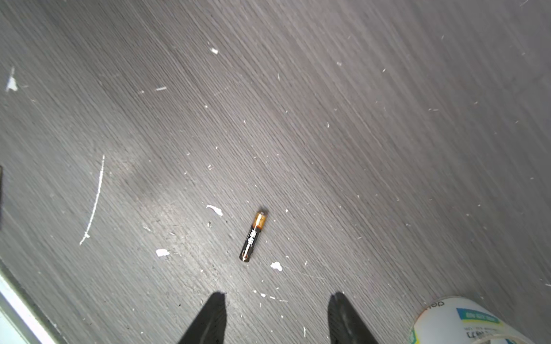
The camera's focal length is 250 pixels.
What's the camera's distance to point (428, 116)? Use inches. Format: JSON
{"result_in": 9.0}
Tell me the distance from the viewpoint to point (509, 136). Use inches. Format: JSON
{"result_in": 9.2}
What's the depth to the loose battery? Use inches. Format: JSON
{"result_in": 8.7}
